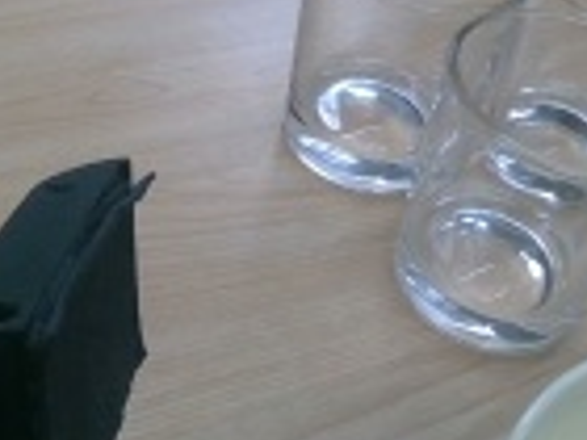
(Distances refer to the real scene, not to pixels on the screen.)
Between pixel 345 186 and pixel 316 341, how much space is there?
0.070 m

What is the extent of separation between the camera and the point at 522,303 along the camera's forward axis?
274 mm

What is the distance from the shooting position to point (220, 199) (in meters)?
0.315

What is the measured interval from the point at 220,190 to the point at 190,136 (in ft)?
0.094

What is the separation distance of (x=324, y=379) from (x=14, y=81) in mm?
163

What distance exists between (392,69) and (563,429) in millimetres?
141

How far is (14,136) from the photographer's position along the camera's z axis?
0.318 meters

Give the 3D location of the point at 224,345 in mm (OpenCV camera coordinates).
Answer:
(-21, 37, 274)

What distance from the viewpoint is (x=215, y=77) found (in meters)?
0.358

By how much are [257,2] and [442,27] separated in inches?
5.80

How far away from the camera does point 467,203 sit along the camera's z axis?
0.254 meters

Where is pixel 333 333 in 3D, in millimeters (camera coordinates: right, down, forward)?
(12, 35, 285)

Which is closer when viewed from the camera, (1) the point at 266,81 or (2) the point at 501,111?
(2) the point at 501,111

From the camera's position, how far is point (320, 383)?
27.2 cm

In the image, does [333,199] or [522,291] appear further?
[333,199]

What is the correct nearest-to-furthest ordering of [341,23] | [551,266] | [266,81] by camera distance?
1. [551,266]
2. [341,23]
3. [266,81]

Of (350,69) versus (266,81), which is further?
(266,81)

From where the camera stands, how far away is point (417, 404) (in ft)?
0.896

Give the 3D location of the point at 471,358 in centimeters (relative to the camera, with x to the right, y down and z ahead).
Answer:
(5.5, 4.3, 28.8)

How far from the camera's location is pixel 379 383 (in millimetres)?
276

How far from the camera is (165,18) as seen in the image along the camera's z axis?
0.379m

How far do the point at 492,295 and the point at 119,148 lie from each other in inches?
5.48

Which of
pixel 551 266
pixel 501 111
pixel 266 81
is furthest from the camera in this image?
pixel 266 81
